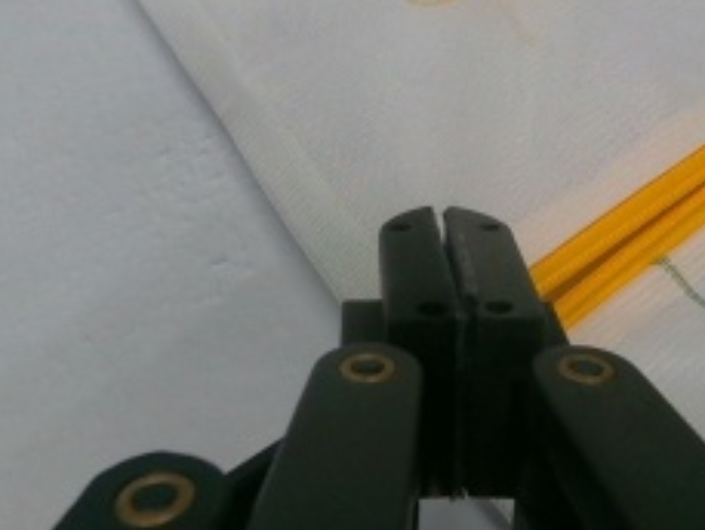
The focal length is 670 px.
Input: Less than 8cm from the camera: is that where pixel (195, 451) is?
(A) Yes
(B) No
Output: B
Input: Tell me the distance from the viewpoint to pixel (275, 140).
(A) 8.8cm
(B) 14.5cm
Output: B
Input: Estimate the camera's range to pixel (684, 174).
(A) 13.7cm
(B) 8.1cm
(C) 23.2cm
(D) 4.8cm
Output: A
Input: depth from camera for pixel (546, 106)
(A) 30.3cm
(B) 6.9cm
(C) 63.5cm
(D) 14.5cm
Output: D
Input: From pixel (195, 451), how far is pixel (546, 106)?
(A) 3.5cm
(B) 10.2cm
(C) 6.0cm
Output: B
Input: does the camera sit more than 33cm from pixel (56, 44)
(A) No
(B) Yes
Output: A
